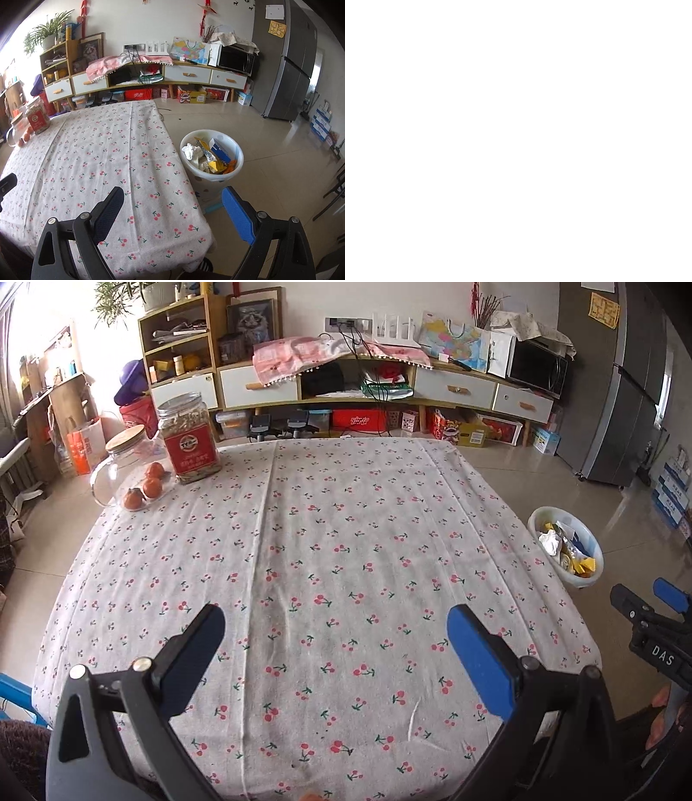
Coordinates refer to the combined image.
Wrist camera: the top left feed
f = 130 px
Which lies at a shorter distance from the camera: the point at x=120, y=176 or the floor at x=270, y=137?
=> the point at x=120, y=176
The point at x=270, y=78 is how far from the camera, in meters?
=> 1.016 meters
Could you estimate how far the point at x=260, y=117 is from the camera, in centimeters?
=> 127.8 centimeters
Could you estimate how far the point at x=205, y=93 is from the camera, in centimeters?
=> 123.9 centimeters
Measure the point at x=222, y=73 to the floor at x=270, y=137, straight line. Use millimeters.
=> 812 millimeters
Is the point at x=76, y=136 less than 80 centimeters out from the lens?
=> yes
